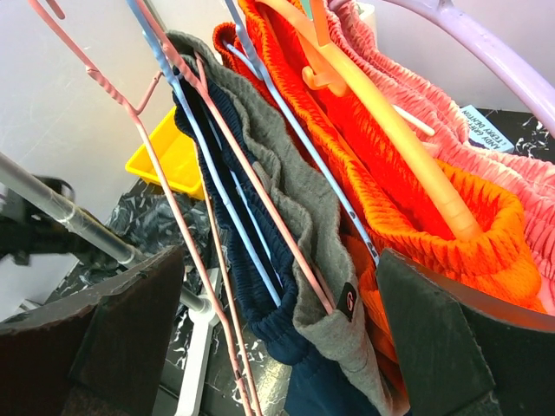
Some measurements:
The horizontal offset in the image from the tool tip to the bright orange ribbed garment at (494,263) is 7.8 cm to the right.
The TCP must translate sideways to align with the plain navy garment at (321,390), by 2.4 cm to the right.
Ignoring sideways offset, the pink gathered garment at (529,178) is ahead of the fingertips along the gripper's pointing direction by 5.6 cm.
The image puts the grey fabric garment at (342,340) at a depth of 17.3 cm.
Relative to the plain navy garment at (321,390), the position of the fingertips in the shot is higher.
